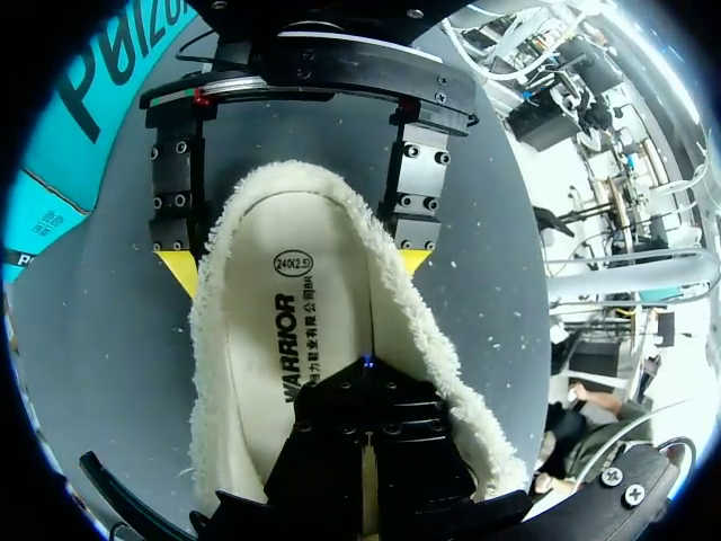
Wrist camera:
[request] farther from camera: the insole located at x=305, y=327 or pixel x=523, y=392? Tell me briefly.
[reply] Pixel x=523, y=392, I'd say.
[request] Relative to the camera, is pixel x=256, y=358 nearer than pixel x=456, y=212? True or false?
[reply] True.
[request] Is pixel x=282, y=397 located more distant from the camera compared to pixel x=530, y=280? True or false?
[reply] False.
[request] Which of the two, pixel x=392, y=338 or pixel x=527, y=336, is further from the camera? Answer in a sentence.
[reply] I'd go with pixel x=527, y=336.
